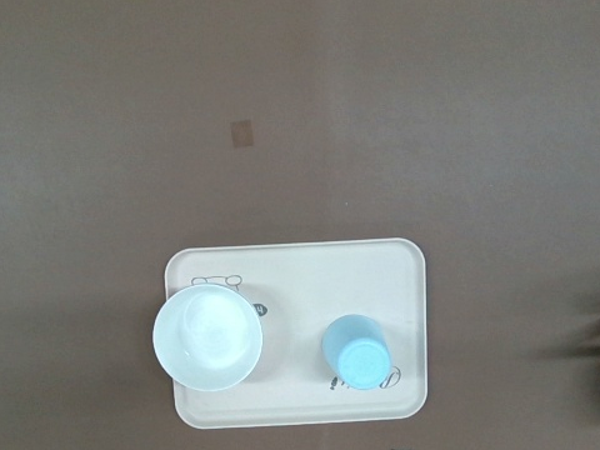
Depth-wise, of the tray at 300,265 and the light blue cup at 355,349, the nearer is the light blue cup.
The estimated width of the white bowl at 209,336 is 11.9 cm.
